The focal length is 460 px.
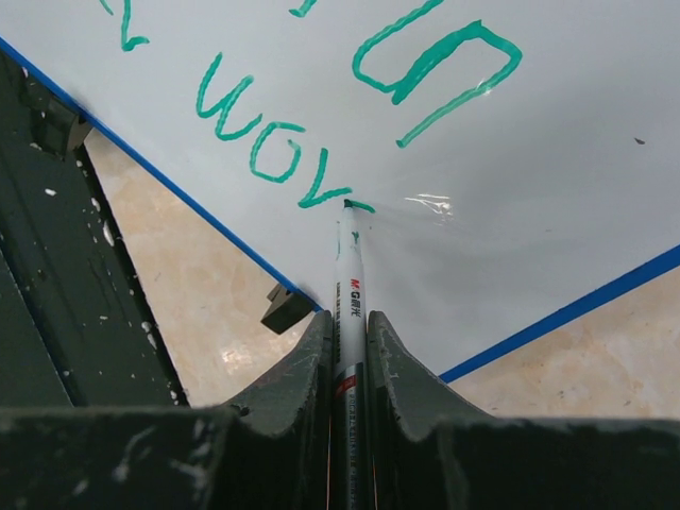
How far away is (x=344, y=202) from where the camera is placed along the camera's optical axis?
18.1 cm

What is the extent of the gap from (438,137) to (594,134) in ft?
0.15

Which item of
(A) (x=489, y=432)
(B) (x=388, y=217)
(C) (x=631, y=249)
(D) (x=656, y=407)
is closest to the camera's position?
(A) (x=489, y=432)

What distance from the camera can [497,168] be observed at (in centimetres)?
13.8

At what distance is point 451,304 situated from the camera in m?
0.18

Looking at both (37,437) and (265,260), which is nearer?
(37,437)

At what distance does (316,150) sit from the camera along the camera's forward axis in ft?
0.57

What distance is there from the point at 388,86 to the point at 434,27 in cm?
2.3

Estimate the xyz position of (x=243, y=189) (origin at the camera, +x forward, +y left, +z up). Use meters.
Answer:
(0.208, 0.043, 0.029)

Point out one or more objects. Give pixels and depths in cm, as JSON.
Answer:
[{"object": "white marker", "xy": [350, 287], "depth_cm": 14.4}, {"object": "board", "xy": [596, 149], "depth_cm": 11.9}]

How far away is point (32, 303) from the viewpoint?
28.3 centimetres

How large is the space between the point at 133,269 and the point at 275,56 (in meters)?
0.17

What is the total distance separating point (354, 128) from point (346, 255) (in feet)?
0.15

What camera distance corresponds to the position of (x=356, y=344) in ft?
0.40

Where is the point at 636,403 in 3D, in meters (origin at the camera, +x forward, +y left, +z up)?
(0.267, -0.181, -0.091)

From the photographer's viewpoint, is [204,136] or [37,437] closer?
[37,437]

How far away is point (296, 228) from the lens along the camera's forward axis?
20.6 cm

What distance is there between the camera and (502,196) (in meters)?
0.14
